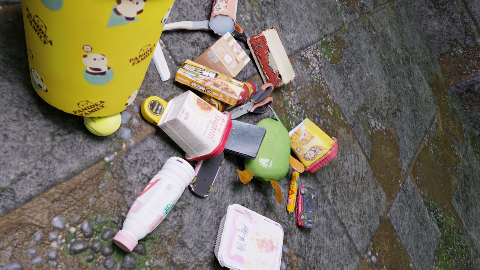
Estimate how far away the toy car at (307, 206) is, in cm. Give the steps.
Endpoints: (304, 184), (306, 228)
Actual span ≈ 12.1 cm
Span in pixels = √((306 − 304)² + (228 − 184)²) = 44 px
Focal length ≈ 340 px
Depth = focal length × actual span ÷ span in pixels = 340 × 12.1 ÷ 44 = 93.5 cm
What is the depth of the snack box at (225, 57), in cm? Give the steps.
Endpoints: (196, 62), (230, 33)
Actual span ≈ 11.6 cm
Span in pixels = √((230 − 196)² + (62 − 33)²) = 45 px
Depth = focal length × actual span ÷ span in pixels = 340 × 11.6 ÷ 45 = 87.6 cm
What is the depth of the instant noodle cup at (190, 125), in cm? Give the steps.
Endpoints: (163, 112), (224, 147)
Actual span ≈ 15.2 cm
Span in pixels = √((224 − 163)² + (147 − 112)²) = 70 px
Depth = focal length × actual span ÷ span in pixels = 340 × 15.2 ÷ 70 = 73.8 cm
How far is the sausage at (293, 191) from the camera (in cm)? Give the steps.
Endpoints: (296, 170), (289, 213)
Actual span ≈ 12.2 cm
Span in pixels = √((296 − 289)² + (213 − 170)²) = 44 px
Depth = focal length × actual span ÷ span in pixels = 340 × 12.2 ÷ 44 = 94.3 cm
